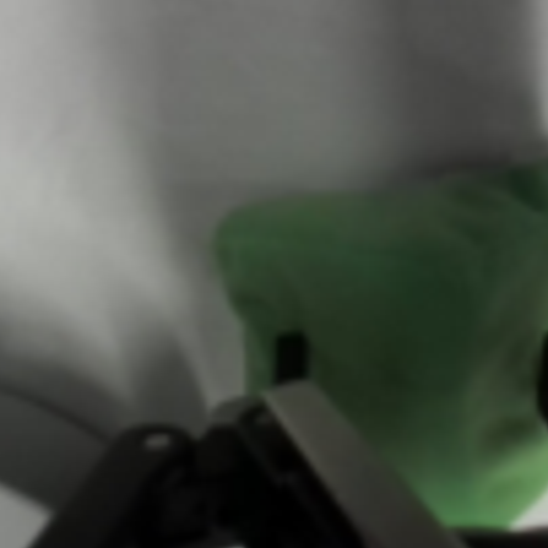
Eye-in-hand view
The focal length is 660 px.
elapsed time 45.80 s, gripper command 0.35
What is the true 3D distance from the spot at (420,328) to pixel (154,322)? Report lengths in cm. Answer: About 7.8 cm.
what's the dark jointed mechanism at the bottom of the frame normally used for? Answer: gripping and picking things up
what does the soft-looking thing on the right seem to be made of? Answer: It looks like fabric, though the blur makes it hard to be certain.
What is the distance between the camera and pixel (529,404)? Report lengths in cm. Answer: About 14.2 cm.
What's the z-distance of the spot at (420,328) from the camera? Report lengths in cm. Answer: About 13.2 cm.
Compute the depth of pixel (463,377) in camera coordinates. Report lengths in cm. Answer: About 13.3 cm.
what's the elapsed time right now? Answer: 45.80 s
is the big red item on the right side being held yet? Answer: it's green, not red
